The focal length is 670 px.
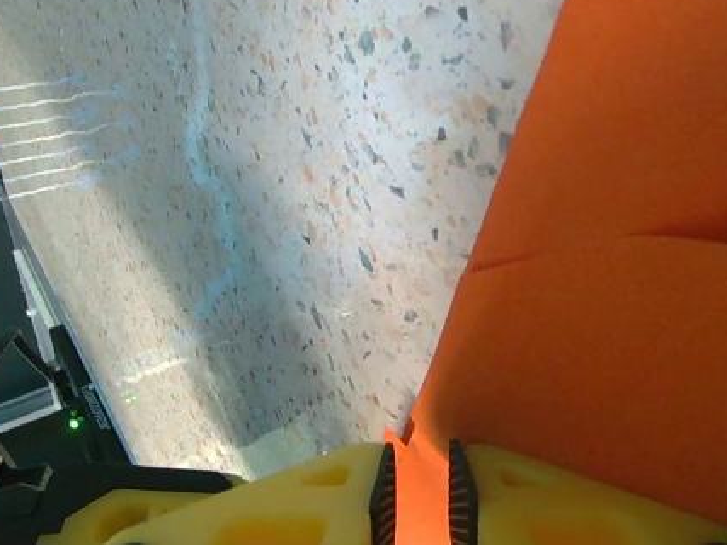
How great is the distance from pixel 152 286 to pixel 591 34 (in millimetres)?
211

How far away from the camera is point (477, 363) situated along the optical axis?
87mm

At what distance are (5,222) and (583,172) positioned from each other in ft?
2.409

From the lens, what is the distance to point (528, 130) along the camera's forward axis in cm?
6.9

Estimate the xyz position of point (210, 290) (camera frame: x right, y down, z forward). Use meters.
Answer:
(-0.042, 0.005, 0.187)

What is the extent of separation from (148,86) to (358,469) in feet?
0.446

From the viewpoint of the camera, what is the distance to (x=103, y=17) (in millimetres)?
197

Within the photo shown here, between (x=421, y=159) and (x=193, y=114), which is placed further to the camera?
(x=193, y=114)

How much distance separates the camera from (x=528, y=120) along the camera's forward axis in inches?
2.69

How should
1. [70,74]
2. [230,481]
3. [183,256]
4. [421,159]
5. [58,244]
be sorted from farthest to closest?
[58,244] > [70,74] > [183,256] > [230,481] > [421,159]

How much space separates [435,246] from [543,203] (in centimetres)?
2.5

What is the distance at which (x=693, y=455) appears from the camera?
6.3 centimetres

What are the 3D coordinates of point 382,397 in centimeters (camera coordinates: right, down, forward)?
(0.3, 2.2, 12.0)

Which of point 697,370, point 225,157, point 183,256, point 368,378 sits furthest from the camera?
point 183,256

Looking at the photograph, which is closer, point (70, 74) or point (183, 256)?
point (183, 256)

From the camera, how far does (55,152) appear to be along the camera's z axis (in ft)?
1.116

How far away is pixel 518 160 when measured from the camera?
7.1cm

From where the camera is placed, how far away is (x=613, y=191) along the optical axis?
62 millimetres

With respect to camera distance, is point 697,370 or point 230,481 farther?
point 230,481

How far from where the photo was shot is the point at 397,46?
0.280 feet

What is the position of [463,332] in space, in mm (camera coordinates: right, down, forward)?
(13, 8, 88)

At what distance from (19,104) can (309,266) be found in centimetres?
34.1
